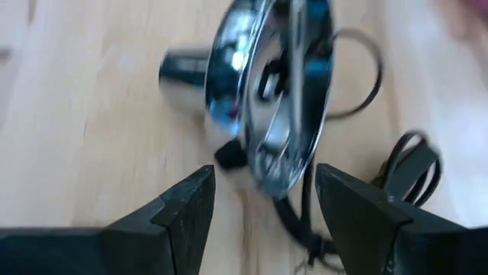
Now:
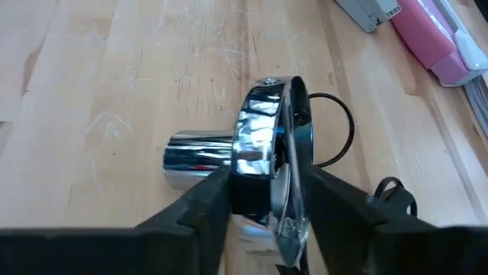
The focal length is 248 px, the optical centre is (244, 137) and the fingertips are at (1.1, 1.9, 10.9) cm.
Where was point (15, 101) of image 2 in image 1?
[22, 30]
